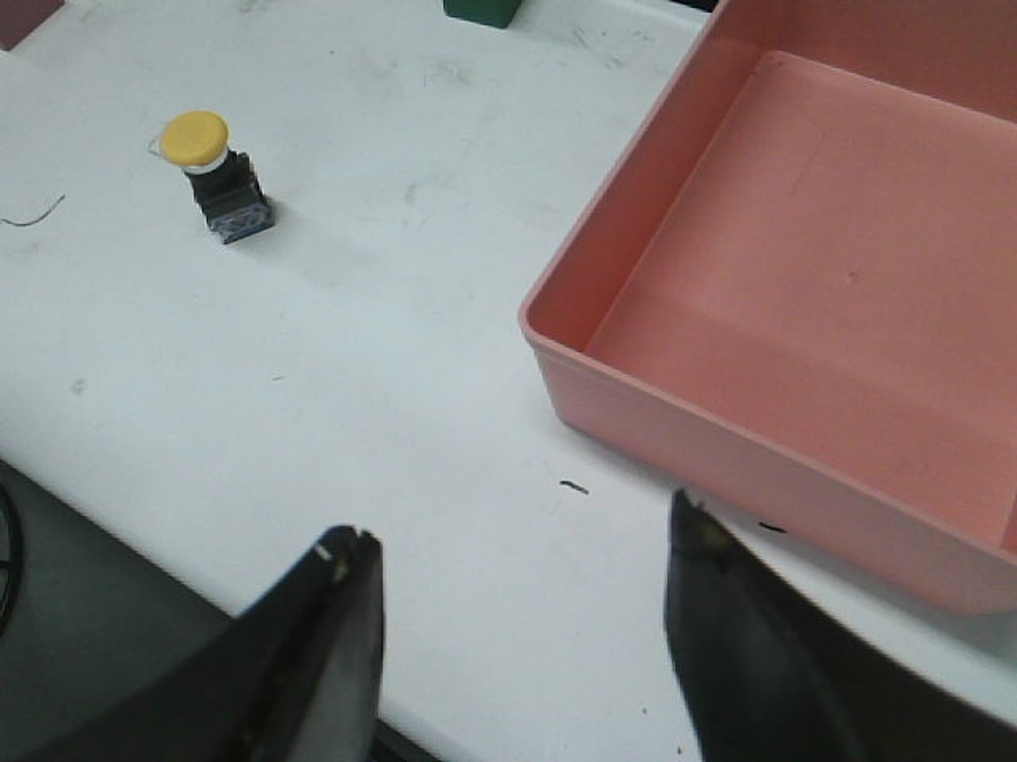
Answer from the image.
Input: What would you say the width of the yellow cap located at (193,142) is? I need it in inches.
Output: 1.4
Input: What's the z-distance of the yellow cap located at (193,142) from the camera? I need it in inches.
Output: 16.8
